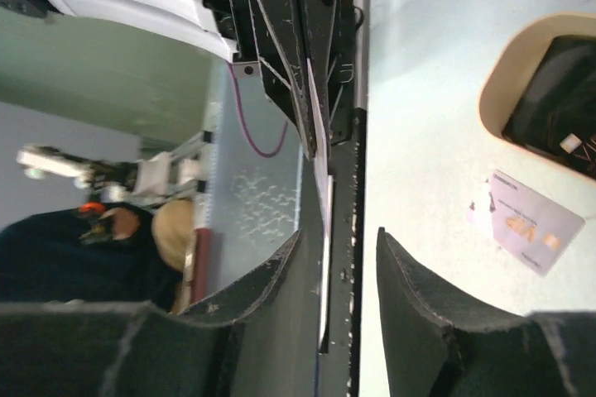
Prompt: As seen in the frame, should the grey card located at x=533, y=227 be carried up or down to reach the oval tan tray located at x=564, y=24? Answer in JSON.
Response: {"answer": "up"}

Prompt: Move the grey card, not the camera: which way, horizontally, gets it centred in the image? Answer in JSON.
Response: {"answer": "left"}

Prompt: In the frame, are the gripper jaws left or right of the oval tan tray located at x=564, y=24? Answer in JSON.
Response: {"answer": "left"}

